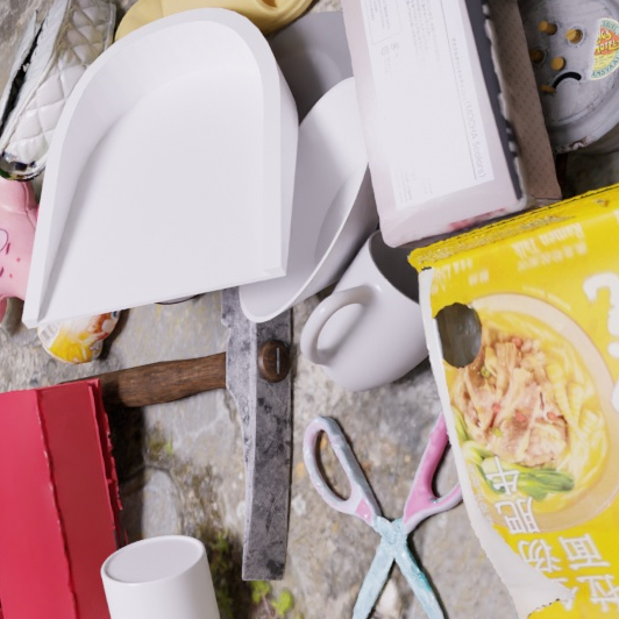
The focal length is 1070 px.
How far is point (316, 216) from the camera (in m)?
0.688
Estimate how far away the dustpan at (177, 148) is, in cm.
77.7
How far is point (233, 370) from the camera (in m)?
0.839
